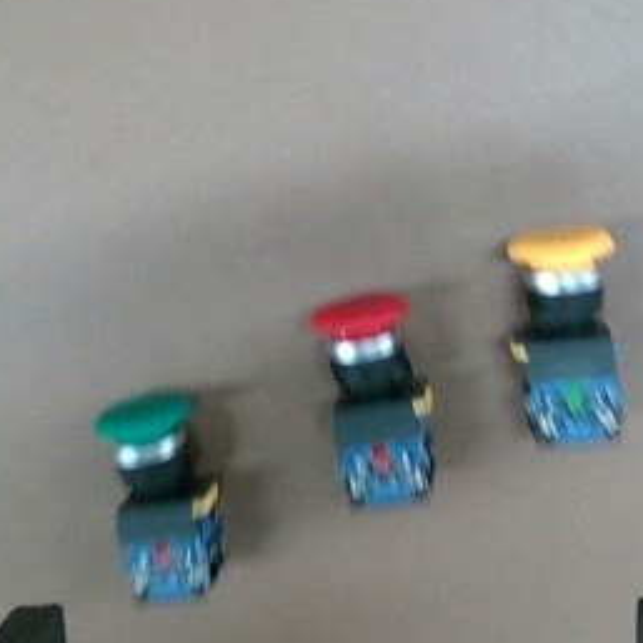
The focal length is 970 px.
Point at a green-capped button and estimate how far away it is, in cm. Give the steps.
Location: (146, 419)
Edge pixels: (100, 434), (192, 404)
Span in the image = √((192 - 100)² + (434 - 404)²) = 97 px
True span ≈ 3.7 cm
Depth = focal length · true span / span in the image = 970 · 3.7 / 97 = 37.0 cm
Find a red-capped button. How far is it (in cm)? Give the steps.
Location: (369, 313)
Edge pixels: (311, 326), (409, 306)
Span in the image = √((409 - 311)² + (326 - 306)²) = 100 px
True span ≈ 3.8 cm
Depth = focal length · true span / span in the image = 970 · 3.8 / 100 = 36.9 cm
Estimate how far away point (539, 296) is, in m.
0.36
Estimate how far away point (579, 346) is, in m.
0.36
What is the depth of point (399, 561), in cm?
40.3
